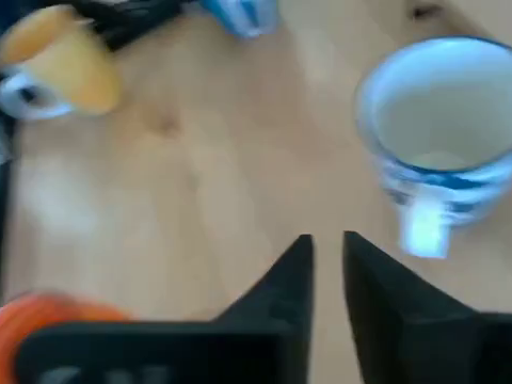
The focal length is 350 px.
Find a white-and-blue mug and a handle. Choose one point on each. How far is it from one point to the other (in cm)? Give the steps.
White-and-blue mug: at (453, 100), depth ~ 18.9 cm
Handle: at (12, 102), depth ~ 38.8 cm
Difference in the image plane ~ 40.8 cm
Depth difference = 38.8 - 18.9 = 19.9 cm
Total distance = sqrt(difference in the image plane**2 + depth difference**2) = sqrt(40.8**2 + 19.9**2) = 45.4 cm
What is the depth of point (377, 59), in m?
0.33
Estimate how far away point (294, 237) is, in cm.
27.7
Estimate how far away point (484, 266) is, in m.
0.23
